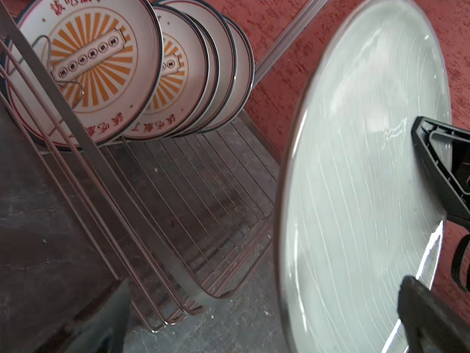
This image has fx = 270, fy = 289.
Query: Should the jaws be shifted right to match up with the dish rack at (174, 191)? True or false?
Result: False.
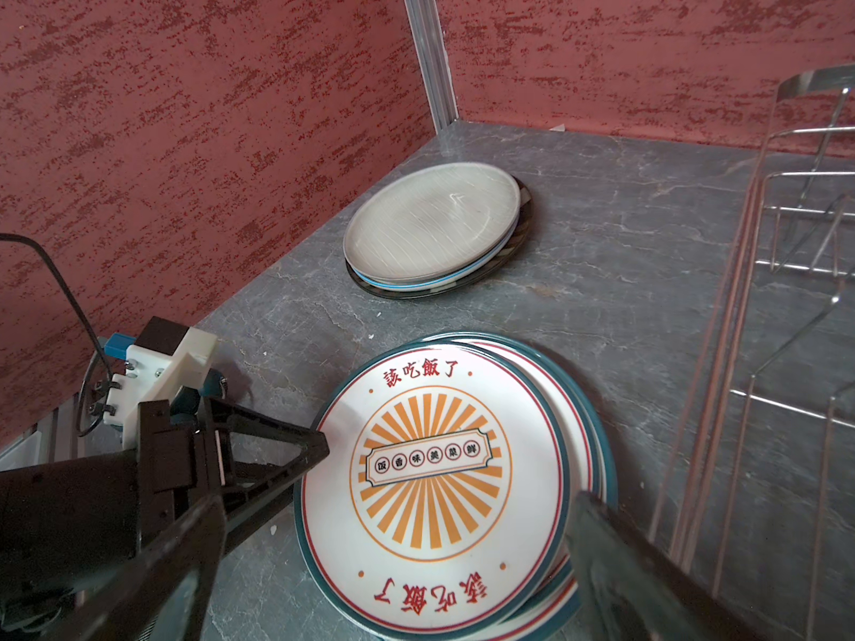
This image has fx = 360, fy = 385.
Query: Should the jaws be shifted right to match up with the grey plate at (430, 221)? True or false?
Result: True.
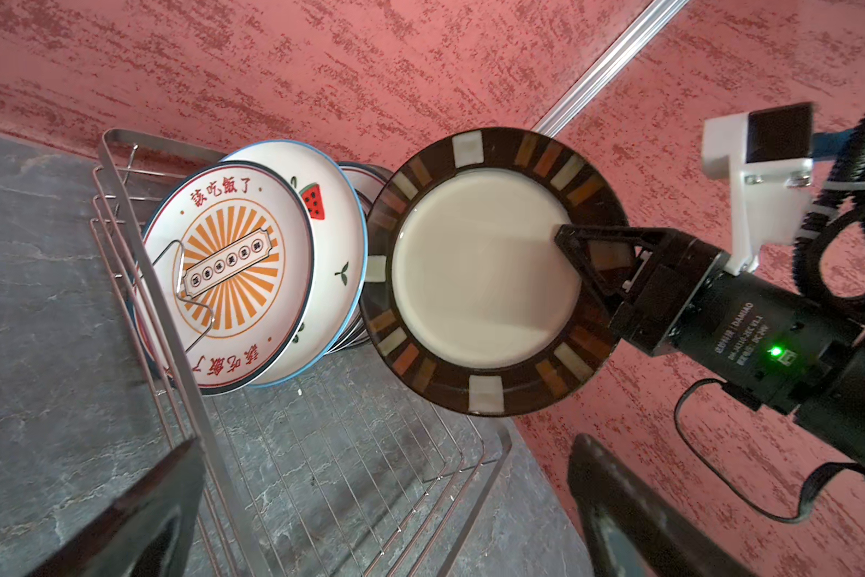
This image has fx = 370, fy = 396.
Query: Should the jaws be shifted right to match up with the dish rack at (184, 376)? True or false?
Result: False.
